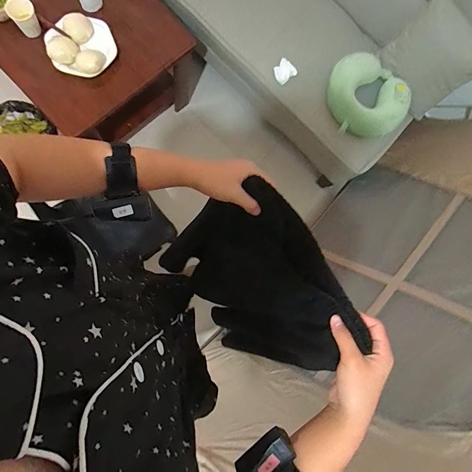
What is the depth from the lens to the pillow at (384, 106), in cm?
115.6
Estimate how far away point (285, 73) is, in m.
1.152
